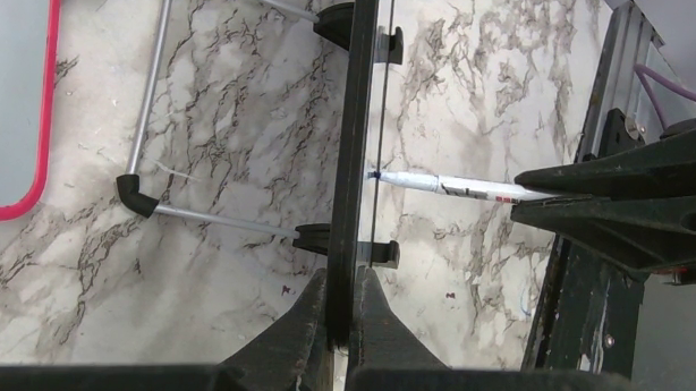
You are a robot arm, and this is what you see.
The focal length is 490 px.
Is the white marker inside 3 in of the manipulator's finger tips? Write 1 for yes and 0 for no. 0
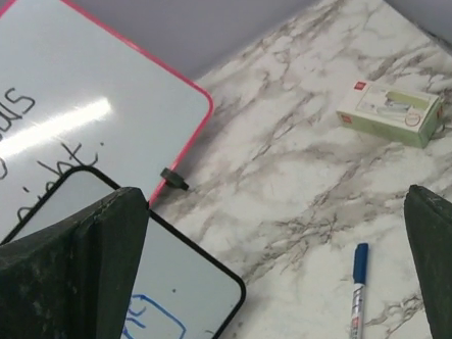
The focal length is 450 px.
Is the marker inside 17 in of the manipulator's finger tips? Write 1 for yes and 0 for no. 1
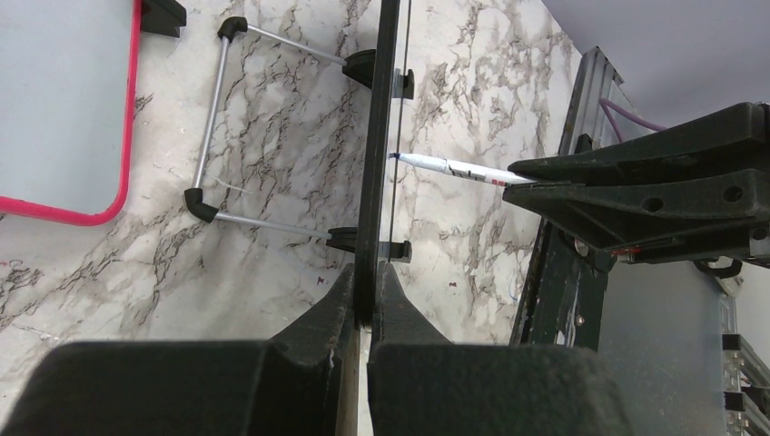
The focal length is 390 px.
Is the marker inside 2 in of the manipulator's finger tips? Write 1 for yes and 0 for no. 0
